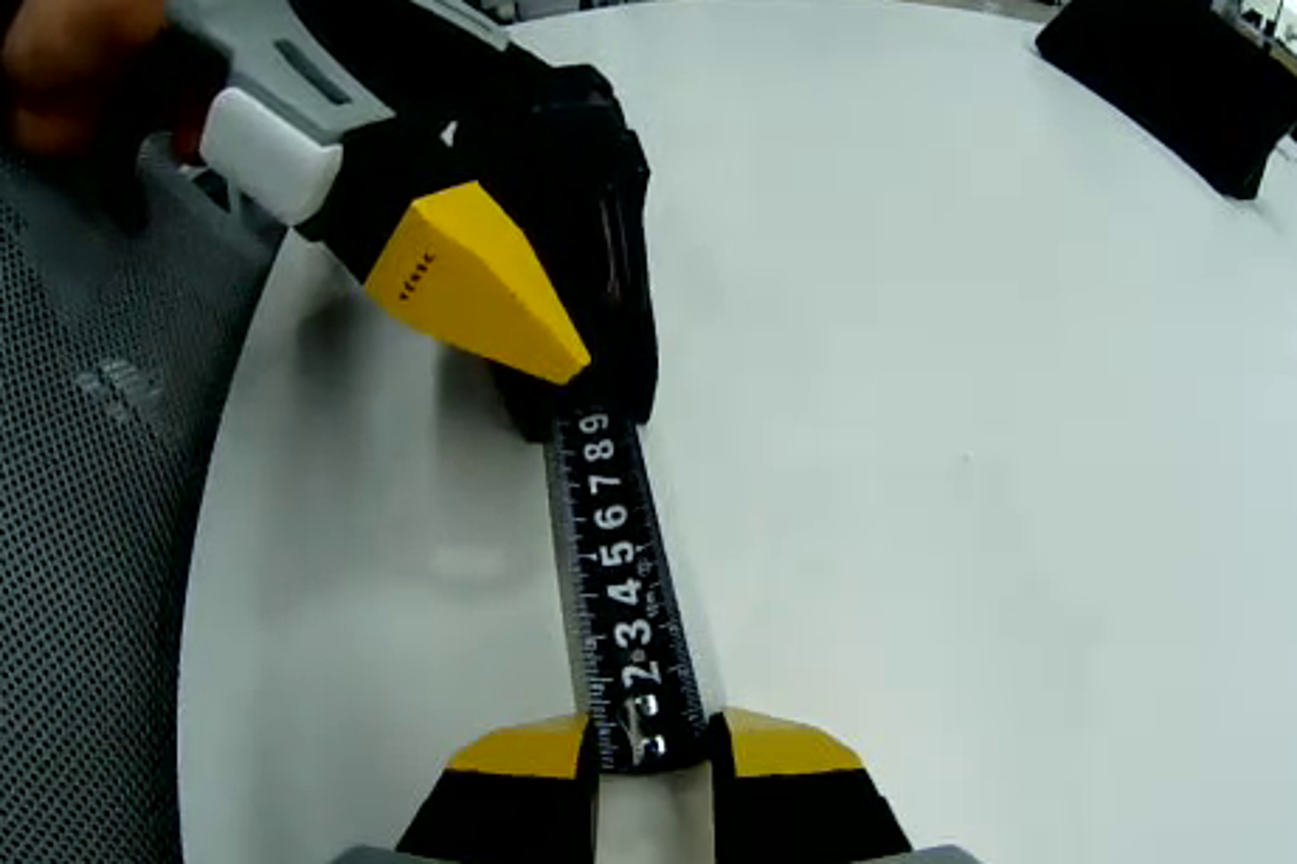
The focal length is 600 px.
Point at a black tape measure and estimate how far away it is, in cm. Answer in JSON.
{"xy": [623, 617], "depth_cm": 12.6}
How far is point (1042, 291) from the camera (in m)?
0.189
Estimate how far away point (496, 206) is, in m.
0.116
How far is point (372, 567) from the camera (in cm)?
15.0
